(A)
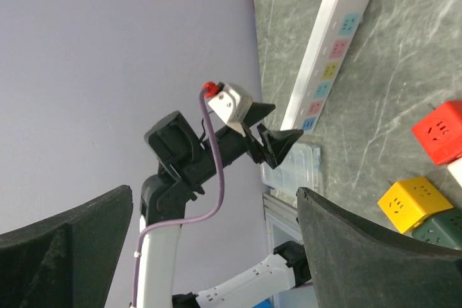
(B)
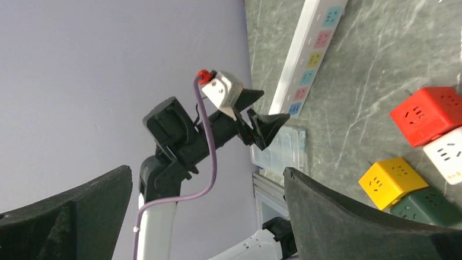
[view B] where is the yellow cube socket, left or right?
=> Right.
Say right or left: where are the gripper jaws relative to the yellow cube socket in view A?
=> Left.
